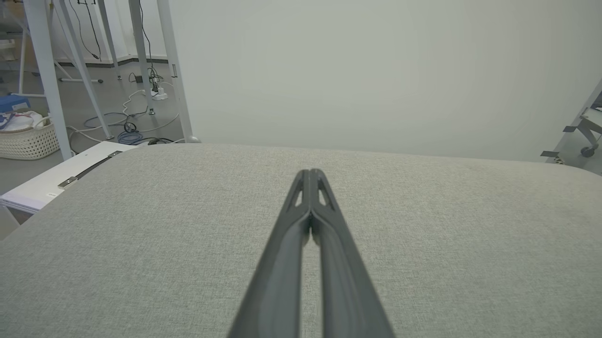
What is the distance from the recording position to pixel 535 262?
25.1cm

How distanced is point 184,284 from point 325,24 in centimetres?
57.8

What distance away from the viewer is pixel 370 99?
24.93 inches

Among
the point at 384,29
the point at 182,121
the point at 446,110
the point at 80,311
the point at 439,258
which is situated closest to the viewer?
the point at 80,311

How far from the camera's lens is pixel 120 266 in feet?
0.74

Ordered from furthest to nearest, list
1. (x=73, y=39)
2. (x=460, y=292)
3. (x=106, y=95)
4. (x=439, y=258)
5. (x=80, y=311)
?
(x=106, y=95) > (x=73, y=39) > (x=439, y=258) > (x=460, y=292) > (x=80, y=311)

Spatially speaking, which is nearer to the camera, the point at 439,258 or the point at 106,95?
the point at 439,258

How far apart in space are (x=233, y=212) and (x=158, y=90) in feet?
6.16

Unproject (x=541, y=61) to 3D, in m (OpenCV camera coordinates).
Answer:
(0.631, -0.259, 0.564)

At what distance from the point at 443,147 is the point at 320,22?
518 mm

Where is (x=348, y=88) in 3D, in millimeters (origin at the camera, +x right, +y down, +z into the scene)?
(131, -195, 622)

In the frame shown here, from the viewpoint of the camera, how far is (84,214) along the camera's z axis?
284mm

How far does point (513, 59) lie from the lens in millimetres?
564

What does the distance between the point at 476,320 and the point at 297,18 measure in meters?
0.61

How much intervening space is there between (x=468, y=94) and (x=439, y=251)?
1.806 ft

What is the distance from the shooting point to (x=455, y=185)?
1.223ft

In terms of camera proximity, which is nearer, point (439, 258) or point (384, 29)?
point (439, 258)

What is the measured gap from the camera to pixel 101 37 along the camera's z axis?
7.034 feet

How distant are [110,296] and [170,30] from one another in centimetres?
59.9

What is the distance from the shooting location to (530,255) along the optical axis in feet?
0.85

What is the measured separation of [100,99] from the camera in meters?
1.65

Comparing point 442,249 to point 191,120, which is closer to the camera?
point 442,249

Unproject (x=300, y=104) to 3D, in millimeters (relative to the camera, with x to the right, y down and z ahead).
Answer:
(0, -160, 651)
